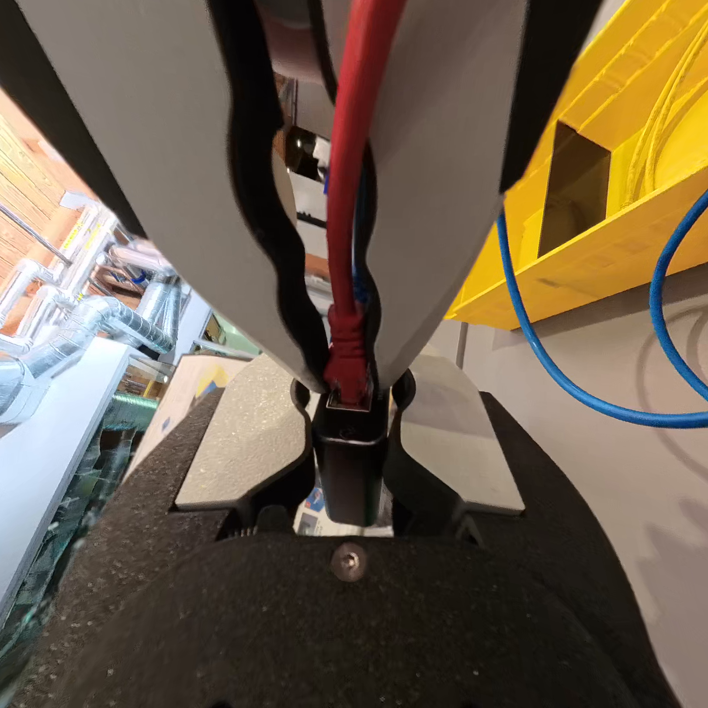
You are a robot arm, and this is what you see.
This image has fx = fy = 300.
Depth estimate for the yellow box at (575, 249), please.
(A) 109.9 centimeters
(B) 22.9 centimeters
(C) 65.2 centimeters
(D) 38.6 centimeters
B
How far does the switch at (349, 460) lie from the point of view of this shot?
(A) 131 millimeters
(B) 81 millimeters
B
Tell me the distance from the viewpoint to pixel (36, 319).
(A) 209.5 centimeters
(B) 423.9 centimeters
A
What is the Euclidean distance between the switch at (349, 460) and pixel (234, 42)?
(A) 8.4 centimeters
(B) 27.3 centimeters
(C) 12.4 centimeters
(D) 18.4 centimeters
A
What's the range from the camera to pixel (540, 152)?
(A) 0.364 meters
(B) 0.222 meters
A
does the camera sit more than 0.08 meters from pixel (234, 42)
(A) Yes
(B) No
B
